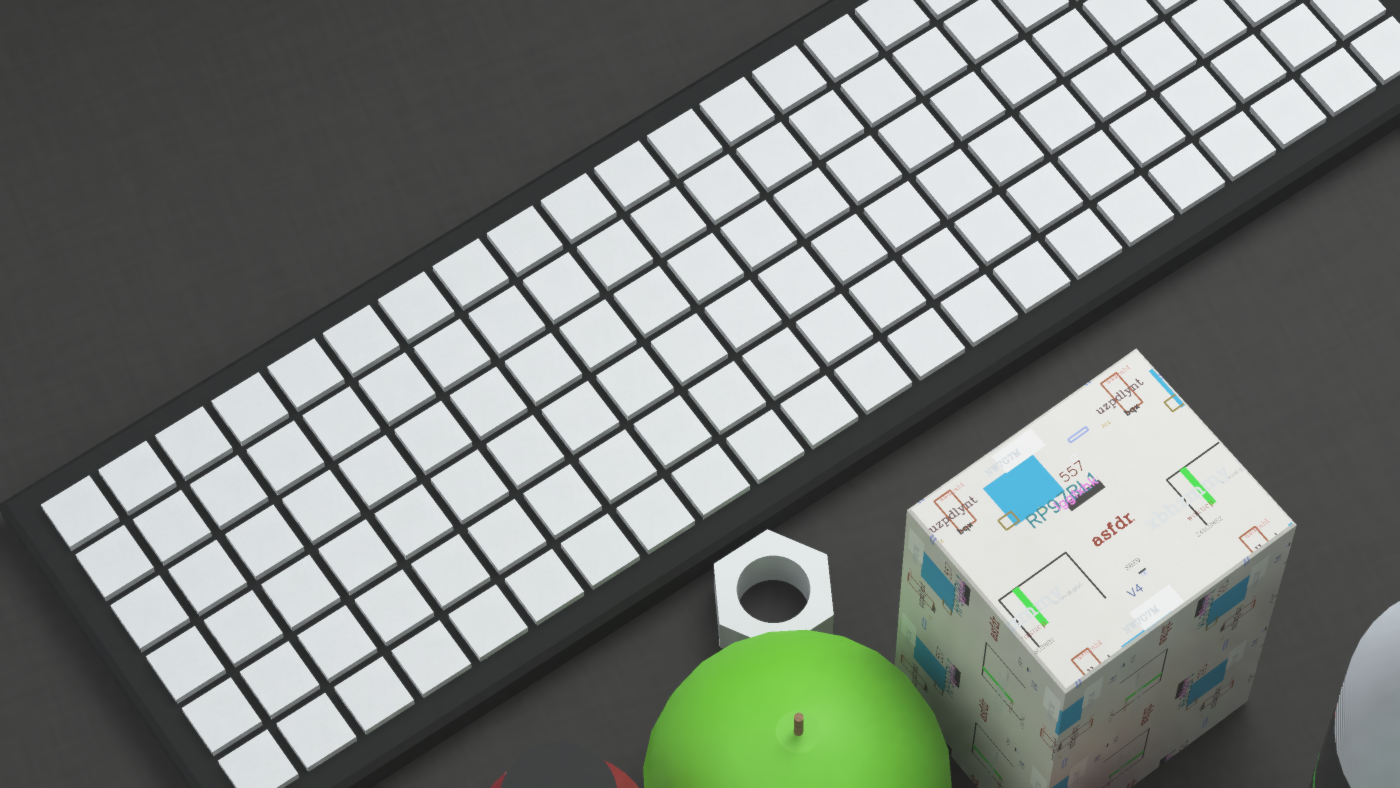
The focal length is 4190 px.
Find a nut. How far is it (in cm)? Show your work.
Location: (771, 565)
Edge pixels: (715, 592), (829, 579)
Apparent size = √((829 - 715)² + (592 - 579)²) = 115 px
True size ≈ 3.2 cm
Depth = focal length · true size / apparent size = 4190 · 3.2 / 115 = 116.6 cm
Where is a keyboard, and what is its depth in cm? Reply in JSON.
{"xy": [668, 356], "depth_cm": 120.9}
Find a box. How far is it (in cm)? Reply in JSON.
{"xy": [1090, 590], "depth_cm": 106.3}
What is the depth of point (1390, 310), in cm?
123.3
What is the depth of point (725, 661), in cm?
111.6
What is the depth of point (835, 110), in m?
1.245
